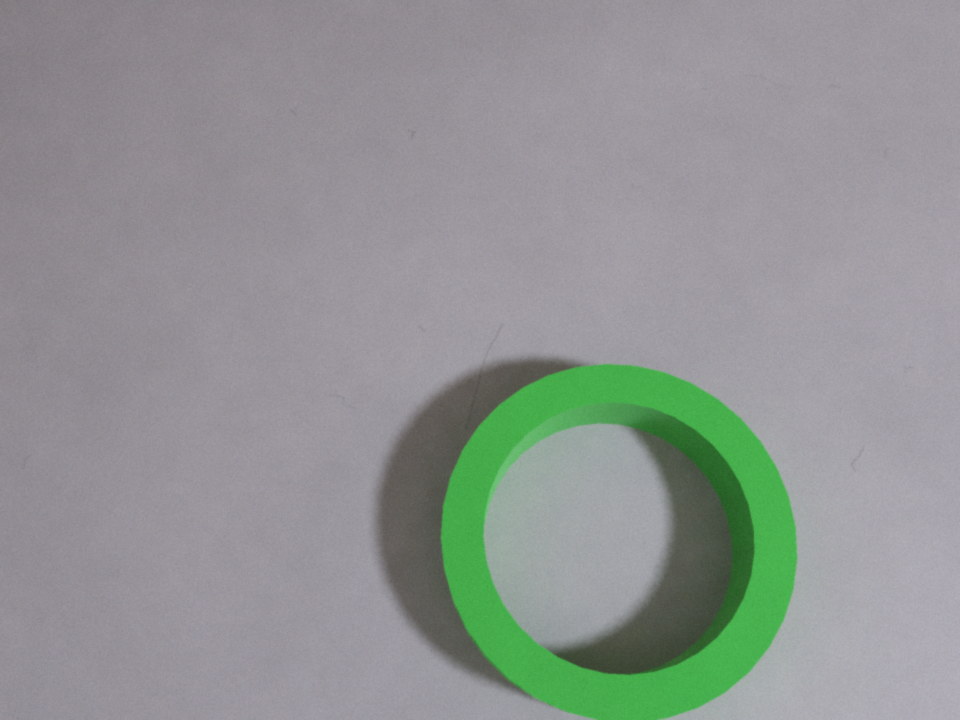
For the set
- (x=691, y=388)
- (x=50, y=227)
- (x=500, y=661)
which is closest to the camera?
(x=500, y=661)

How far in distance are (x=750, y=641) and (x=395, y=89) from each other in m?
0.22

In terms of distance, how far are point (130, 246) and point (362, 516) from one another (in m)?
0.12

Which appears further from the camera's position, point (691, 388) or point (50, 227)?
point (50, 227)

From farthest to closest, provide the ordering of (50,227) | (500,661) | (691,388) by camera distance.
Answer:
(50,227) > (691,388) > (500,661)

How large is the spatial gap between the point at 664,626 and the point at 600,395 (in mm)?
71

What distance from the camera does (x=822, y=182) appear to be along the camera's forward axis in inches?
12.87

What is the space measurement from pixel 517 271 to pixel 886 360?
0.407 ft

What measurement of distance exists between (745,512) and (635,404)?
0.04 m

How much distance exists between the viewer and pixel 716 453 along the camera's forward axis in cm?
27.3

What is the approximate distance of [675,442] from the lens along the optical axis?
0.29 m

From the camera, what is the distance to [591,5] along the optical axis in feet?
1.15

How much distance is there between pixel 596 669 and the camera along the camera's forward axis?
27.4cm

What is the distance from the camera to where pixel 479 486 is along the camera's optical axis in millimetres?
267

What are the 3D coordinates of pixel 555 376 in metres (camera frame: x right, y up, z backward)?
(0.022, -0.005, -0.278)

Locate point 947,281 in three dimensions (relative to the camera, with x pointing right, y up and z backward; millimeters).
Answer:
(157, 26, -315)

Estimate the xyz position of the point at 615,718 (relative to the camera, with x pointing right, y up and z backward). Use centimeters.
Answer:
(3.6, -9.5, -24.7)

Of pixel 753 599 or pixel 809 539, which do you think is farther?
pixel 809 539

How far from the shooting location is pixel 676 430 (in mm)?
283

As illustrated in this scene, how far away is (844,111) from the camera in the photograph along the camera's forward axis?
13.23 inches

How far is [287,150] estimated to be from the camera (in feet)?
1.08

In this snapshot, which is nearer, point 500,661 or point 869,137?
point 500,661

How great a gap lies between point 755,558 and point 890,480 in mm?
63
